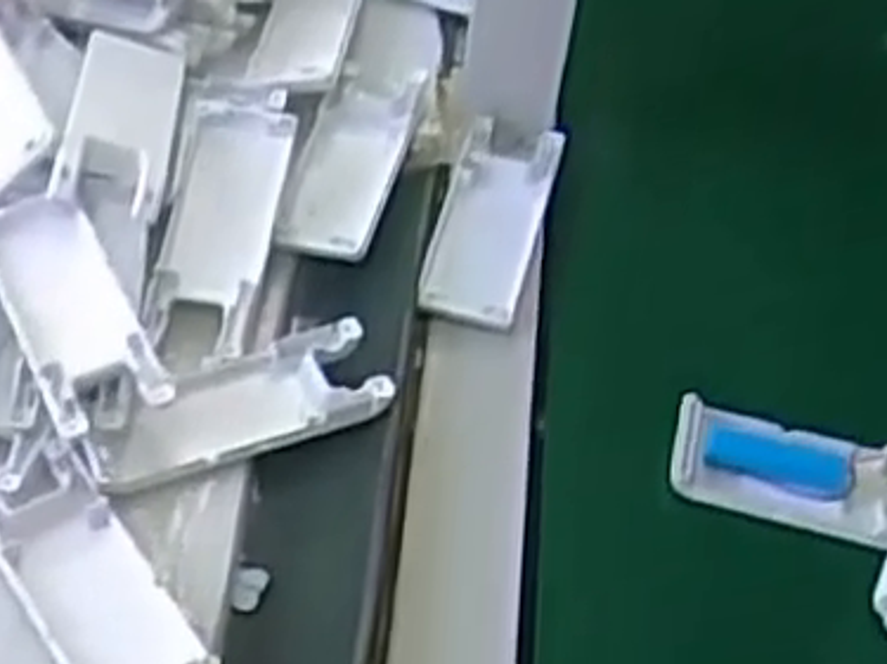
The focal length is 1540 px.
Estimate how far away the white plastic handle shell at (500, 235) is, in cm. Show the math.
Edges: (547, 130), (487, 328)
Actual span ≈ 8.1 cm
Span in pixels = √((547 - 487)² + (328 - 130)²) = 207 px
Depth = focal length × actual span / span in pixels = 1540 × 8.1 / 207 = 60.3 cm
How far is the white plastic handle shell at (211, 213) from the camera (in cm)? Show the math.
Edges: (273, 109), (211, 356)
Actual span ≈ 9.5 cm
Span in pixels = √((273 - 211)² + (356 - 109)²) = 255 px
Depth = focal length × actual span / span in pixels = 1540 × 9.5 / 255 = 57.4 cm
